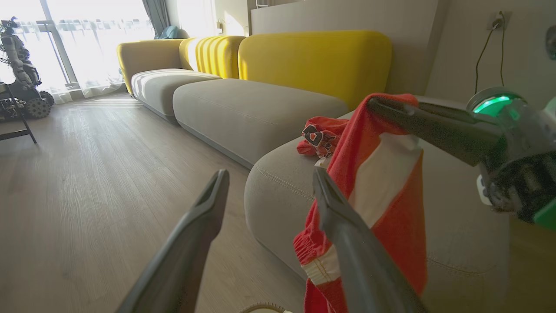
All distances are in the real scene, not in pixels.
(1) Determine the distance from point (472, 254) to point (441, 261).
Solution: 5.4 centimeters
(2) Compare point (475, 146) with point (472, 254): which one is closer to the camera?
Solution: Point (475, 146)
(3) Along the viewing direction, how far away is point (76, 24)?
Solution: 271.8 centimeters
(4) Looking at this photo, is point (81, 183) or point (101, 113) farther from where the picture was taken?
Solution: Point (101, 113)
(5) Next, the distance between point (101, 113) and point (76, 24).
Solution: 159.7 centimeters
(6) What's the depth to point (441, 261)?
Solution: 32.8 centimeters
(7) What is the true 3D distance from point (81, 183) to point (475, 146)?
Solution: 154.2 centimeters
